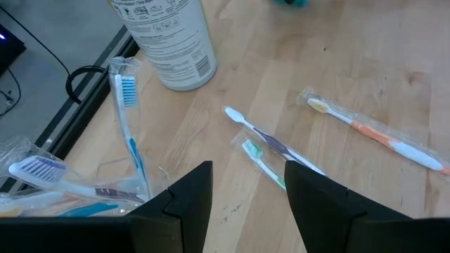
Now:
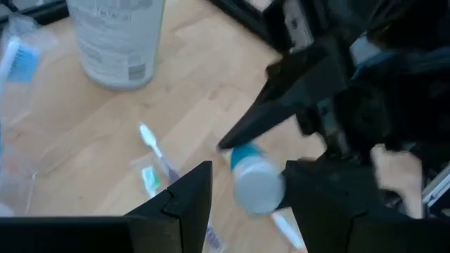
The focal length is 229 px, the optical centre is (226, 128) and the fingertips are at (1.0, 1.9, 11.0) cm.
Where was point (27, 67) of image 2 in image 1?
[131, 90]
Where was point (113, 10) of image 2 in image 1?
[164, 21]
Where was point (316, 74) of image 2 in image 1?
out of view
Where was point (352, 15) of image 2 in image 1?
out of view
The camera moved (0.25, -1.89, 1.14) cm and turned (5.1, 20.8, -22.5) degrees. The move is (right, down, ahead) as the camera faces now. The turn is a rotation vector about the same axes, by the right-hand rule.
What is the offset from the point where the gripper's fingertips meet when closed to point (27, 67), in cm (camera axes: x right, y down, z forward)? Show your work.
Match in image 1: (131, 90)
Lens distortion: small
Corrected for the turn = (131, 90) rotated by (-5.1, -20.8, 22.5) degrees = (42, 45)
Parallax in y = 45 - 67 = -22 px
Pixels from centre = 45 - 128 = -83 px
Depth = (focal length * move down - pixels from centre * move ahead) / parallax = (229 * (-1.89) - (-83) * 1.14) / (-22) = (-432.81 - (-94.62)) / (-22) = -338.19 / (-22) = 15.4 cm
Right of the camera ≈ -13.6 cm
Down from the camera ≈ -4.2 cm
From the fingertips = (right, down, depth) - fingertips = (-13.6, -4.2, 15.4) - (1.0, 1.9, 11.0) = (-14.6, -6.1, 4.4) cm
Between the fingers? no
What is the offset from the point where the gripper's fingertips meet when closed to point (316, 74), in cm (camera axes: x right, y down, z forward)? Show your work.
Match in image 1: out of view, so can't triangulate
Estimated depth ≈ 12.1 cm
Right of the camera = (x - centre x) * depth / focal length = (316 - 226) * 12.1 / 229 = 4.8 cm
Down from the camera = (y - centre y) * depth / focal length = (74 - 128) * 12.1 / 229 = -2.9 cm
From the fingertips = (right, down, depth) - fingertips = (4.8, -2.9, 12.1) - (1.0, 1.9, 11.0) = (3.8, -4.8, 1.1) cm
Between the fingers? no
